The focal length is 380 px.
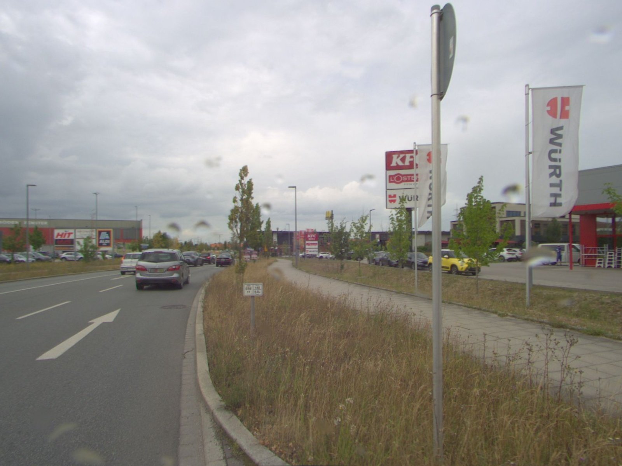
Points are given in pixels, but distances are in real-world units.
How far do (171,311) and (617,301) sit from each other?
1446cm

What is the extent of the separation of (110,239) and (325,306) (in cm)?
5091

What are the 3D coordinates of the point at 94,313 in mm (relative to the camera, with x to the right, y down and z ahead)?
(-5027, 1811, 8752)

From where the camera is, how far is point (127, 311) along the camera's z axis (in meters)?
9.21

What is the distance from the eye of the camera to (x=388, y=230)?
22568 mm

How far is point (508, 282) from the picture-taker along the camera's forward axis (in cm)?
1954

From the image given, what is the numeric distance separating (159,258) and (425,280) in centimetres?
1721

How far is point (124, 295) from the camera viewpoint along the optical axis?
12.6 m

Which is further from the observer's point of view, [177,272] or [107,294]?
[177,272]

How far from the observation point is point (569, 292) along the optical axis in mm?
15432

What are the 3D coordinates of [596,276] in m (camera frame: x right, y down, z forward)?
(16.31, 2.40, 22.02)

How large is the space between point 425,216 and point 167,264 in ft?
39.9

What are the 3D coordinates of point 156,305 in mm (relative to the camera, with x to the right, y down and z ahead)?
(-4257, 1927, 10384)

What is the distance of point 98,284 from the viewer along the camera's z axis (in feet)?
55.4

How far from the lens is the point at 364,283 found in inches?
579

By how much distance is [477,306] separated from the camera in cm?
850

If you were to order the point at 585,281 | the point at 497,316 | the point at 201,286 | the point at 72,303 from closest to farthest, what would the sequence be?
1. the point at 497,316
2. the point at 72,303
3. the point at 201,286
4. the point at 585,281

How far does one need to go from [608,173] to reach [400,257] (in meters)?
15.9

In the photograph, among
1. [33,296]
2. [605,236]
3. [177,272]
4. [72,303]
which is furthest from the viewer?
[605,236]

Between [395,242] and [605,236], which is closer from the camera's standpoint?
[395,242]

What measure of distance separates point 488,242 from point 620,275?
42.7 feet

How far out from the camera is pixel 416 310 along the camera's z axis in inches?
334

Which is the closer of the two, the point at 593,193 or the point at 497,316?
the point at 497,316
